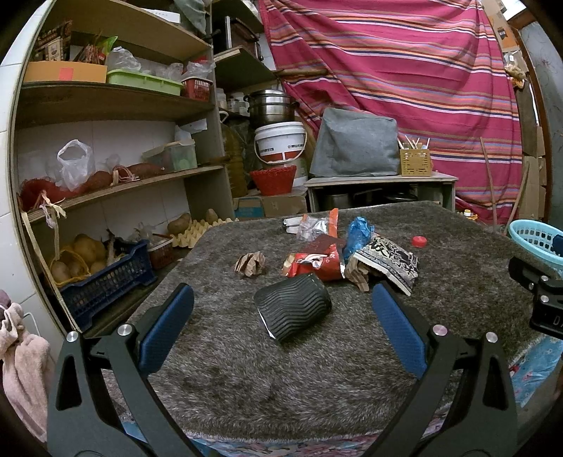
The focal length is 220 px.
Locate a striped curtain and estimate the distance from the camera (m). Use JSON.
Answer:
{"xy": [405, 70], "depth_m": 0.953}

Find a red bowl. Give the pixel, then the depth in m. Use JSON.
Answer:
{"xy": [273, 179], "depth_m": 1.003}

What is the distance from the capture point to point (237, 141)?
1.112 m

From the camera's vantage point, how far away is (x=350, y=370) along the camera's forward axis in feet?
0.517

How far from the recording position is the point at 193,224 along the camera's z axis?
1.003 meters

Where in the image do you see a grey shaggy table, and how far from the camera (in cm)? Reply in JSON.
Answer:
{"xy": [317, 394], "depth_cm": 14.0}

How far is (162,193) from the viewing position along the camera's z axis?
896mm

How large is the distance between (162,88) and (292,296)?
2.589ft

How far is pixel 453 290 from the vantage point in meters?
0.212

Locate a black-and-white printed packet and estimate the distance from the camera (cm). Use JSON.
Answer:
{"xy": [391, 258], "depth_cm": 25.7}

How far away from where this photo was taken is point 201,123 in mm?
908

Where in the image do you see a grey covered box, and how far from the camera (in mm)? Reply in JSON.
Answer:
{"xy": [355, 142], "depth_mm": 977}

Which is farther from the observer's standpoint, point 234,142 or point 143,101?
point 234,142

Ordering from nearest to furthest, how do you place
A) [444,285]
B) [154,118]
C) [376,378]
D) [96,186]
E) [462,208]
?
[376,378] → [444,285] → [96,186] → [154,118] → [462,208]

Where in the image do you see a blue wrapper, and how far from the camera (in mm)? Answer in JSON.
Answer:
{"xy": [359, 234], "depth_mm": 360}

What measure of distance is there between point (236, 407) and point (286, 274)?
19.4 centimetres

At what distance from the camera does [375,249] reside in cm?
26.8

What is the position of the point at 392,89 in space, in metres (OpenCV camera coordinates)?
(0.692, -0.837, 1.037)

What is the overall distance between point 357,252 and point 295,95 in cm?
133.6

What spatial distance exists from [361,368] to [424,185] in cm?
108.6

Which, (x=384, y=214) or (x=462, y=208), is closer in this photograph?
(x=384, y=214)

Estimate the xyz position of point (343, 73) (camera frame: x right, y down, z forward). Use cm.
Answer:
(38.7, -94.6, 109.5)

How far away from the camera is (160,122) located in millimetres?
826
